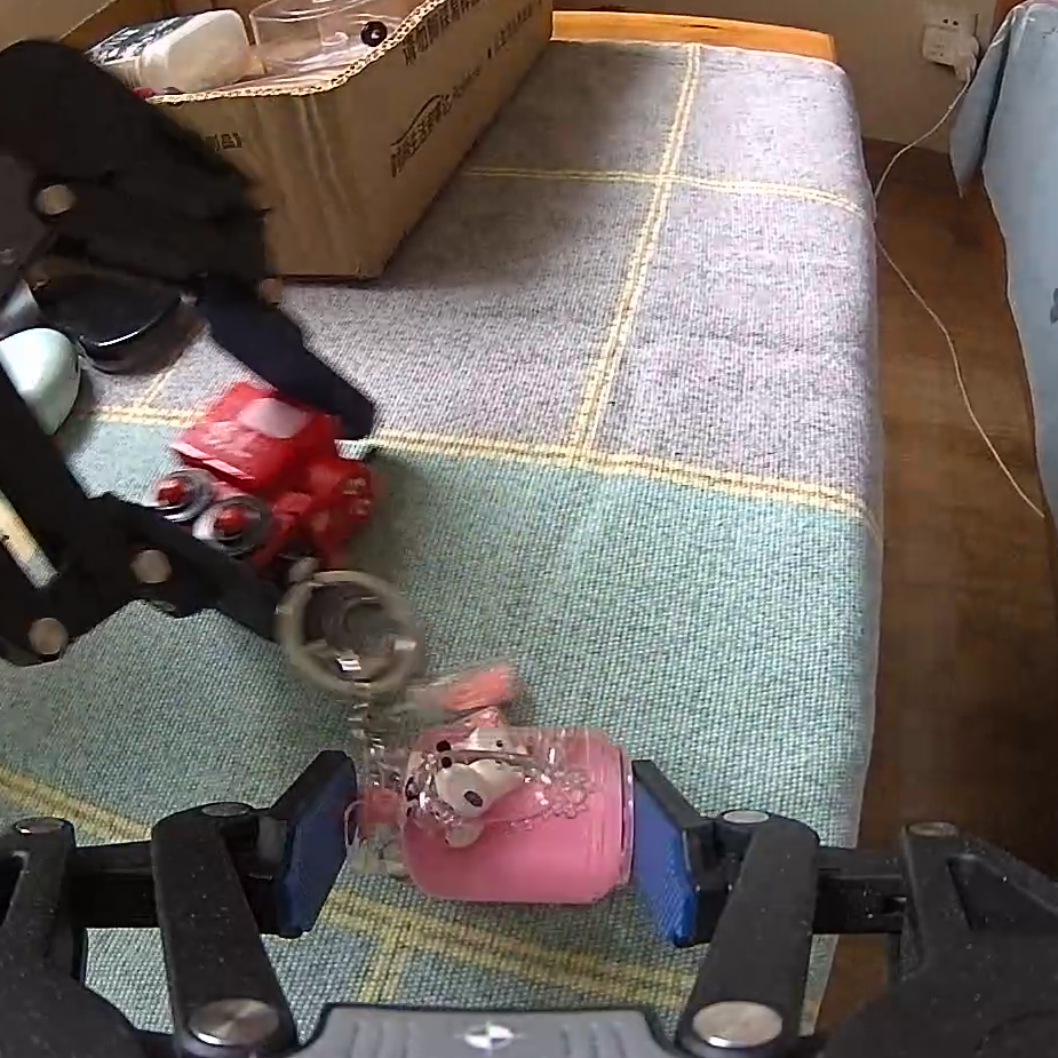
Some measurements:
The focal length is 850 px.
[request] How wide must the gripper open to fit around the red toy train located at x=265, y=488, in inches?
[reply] 2.0 in, roughly.
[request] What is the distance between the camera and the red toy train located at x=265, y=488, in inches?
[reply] The depth is 7.7 in.
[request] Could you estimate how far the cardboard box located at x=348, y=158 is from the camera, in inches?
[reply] It's about 9.6 in away.
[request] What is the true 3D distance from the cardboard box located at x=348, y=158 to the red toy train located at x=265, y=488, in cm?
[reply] I'd say 12.2 cm.
